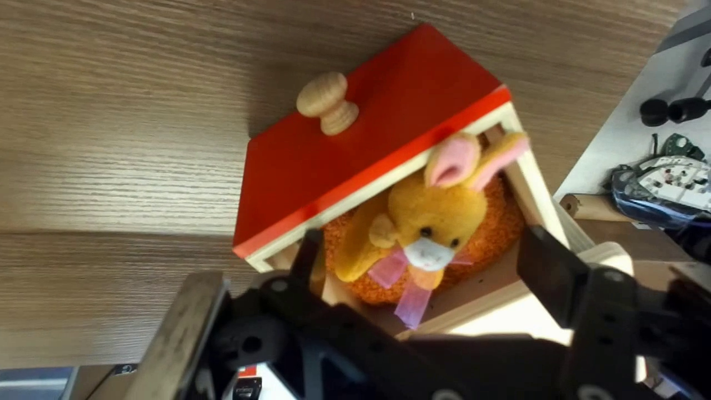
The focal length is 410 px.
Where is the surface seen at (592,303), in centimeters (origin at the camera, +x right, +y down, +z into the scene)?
(5.6, 2.4, 9.7)

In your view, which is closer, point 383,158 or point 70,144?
point 383,158

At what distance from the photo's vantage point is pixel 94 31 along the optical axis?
191mm

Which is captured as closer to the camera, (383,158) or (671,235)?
(383,158)

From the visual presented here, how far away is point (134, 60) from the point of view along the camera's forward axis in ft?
0.662

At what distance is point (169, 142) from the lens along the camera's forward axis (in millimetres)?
234

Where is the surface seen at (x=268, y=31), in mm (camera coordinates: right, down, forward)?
(-44, -85, 203)

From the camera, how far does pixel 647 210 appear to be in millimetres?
1591

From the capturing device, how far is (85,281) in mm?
296

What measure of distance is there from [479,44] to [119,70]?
7.43 inches

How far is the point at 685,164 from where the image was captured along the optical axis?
58.01 inches

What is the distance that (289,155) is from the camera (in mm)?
192

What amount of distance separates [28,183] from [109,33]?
0.362ft

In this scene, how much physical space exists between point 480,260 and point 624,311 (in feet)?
0.417

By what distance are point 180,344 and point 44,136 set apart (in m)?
0.196

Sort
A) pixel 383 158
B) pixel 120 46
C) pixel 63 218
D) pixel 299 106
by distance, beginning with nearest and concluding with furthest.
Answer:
pixel 383 158, pixel 299 106, pixel 120 46, pixel 63 218

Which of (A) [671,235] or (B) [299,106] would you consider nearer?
(B) [299,106]

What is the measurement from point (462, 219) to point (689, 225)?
200.4 centimetres

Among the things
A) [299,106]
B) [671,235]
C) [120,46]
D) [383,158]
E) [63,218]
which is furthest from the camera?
[671,235]

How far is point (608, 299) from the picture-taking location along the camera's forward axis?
0.324 ft

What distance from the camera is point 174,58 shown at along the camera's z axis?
20.4cm

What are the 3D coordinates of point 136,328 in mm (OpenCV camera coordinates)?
(-184, 106, 341)

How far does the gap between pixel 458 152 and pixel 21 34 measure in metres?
0.203
